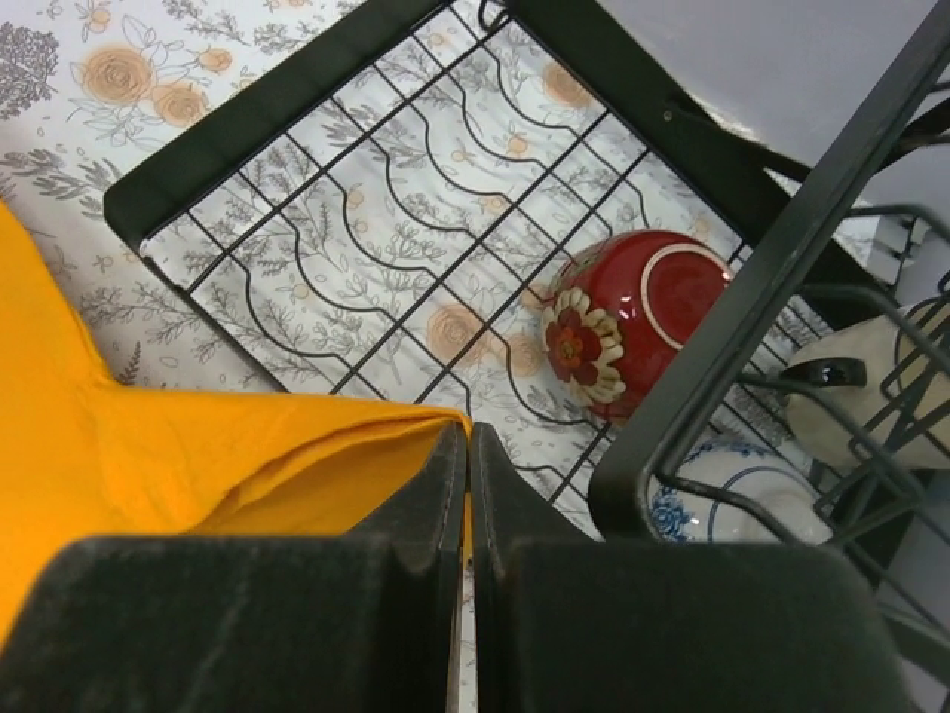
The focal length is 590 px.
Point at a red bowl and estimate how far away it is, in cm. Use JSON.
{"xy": [625, 305], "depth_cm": 28.8}
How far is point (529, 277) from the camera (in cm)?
35.1
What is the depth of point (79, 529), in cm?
26.7
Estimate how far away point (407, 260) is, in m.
0.359
